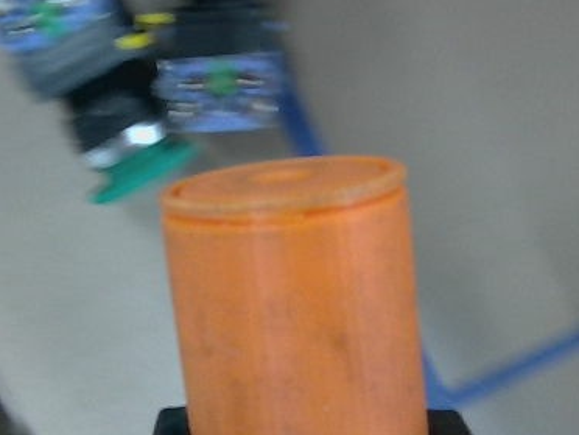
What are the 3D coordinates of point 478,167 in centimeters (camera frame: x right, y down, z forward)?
(7.5, -2.0, 29.0)

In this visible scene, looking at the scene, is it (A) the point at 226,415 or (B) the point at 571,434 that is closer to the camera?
(A) the point at 226,415

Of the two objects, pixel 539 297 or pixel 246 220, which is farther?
pixel 539 297

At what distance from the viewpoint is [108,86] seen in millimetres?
246

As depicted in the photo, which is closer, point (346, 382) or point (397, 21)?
point (346, 382)

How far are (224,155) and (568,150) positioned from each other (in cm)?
13.7

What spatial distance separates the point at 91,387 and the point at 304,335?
20.6 cm

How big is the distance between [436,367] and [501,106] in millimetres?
114

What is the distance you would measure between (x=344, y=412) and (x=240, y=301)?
26 millimetres

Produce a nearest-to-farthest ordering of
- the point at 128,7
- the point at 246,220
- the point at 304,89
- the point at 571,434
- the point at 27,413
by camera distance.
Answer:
the point at 246,220
the point at 128,7
the point at 304,89
the point at 27,413
the point at 571,434

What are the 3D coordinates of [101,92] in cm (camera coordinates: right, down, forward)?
(-6.5, -4.3, 24.6)

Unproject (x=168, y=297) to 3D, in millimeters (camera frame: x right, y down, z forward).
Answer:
(-49, 32, 291)

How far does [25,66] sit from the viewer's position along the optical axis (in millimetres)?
240

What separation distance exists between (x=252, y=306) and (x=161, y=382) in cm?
19.8

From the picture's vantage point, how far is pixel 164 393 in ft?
1.001

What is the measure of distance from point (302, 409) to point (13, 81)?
0.186m

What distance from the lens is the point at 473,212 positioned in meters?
0.296

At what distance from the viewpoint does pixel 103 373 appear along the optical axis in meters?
0.298

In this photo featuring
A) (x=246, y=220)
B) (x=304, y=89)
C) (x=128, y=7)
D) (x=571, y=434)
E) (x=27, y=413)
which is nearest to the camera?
(x=246, y=220)

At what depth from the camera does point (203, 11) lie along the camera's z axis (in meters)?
0.233

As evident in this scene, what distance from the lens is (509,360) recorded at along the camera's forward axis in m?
0.321

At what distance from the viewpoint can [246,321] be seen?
0.120 m

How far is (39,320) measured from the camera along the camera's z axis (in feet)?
0.942
